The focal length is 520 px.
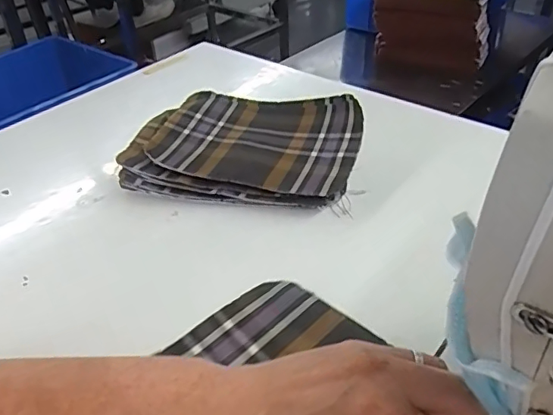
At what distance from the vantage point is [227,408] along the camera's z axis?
0.243 m

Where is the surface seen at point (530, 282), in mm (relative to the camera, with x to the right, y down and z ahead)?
(75, 22, 153)

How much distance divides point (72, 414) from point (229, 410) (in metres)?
0.070

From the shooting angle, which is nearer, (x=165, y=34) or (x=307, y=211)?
(x=307, y=211)

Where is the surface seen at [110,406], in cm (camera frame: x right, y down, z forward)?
(-7.5, 9.0, 23.3)

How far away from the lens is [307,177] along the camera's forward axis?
45.3cm

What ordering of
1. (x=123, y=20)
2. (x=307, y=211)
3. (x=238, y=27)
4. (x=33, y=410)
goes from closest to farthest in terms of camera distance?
(x=33, y=410) < (x=307, y=211) < (x=123, y=20) < (x=238, y=27)

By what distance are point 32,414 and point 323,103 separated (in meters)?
0.387

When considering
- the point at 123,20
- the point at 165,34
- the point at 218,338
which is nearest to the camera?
the point at 218,338

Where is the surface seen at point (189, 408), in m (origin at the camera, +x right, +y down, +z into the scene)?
(-0.040, 0.093, 0.240)

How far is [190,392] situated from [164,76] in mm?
538

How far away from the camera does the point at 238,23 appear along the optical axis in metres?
2.614

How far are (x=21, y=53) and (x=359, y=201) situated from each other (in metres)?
1.478

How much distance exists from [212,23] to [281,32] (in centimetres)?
39.9

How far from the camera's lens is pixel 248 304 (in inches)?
14.38

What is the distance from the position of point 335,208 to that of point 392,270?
0.269 feet

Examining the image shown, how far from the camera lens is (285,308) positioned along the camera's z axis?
1.178 ft

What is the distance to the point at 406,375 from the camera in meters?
0.245

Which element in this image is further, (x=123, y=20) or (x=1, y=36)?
(x=1, y=36)

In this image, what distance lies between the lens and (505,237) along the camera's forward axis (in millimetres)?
152

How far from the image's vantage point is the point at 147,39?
7.859 feet

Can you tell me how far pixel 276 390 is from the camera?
249mm

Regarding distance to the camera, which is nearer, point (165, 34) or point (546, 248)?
point (546, 248)
